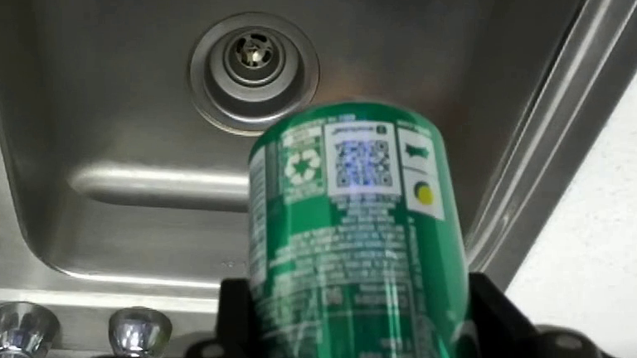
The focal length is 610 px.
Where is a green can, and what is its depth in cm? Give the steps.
Position in the image: (361, 226)
Edges: (250, 277), (467, 270)
Apparent size = √((467 - 250)² + (277 - 270)²) = 217 px
True size ≈ 5.2 cm
Distance = focal length · true size / apparent size = 610 · 5.2 / 217 = 14.6 cm
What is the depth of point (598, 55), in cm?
37.2
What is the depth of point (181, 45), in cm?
50.9
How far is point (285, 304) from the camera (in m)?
0.141
